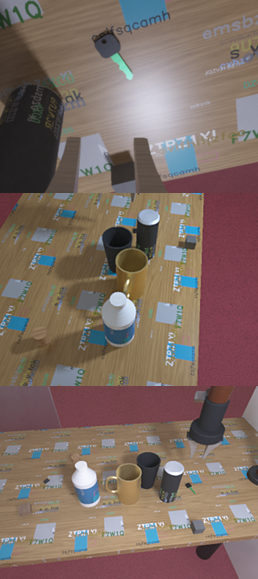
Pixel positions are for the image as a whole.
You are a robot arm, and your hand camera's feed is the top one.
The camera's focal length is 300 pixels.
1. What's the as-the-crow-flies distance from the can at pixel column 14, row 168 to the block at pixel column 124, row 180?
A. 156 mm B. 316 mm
A
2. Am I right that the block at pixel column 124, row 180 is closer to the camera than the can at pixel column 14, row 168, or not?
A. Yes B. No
B
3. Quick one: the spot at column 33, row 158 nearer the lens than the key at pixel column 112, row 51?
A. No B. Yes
B
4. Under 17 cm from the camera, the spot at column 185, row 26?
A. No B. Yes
A
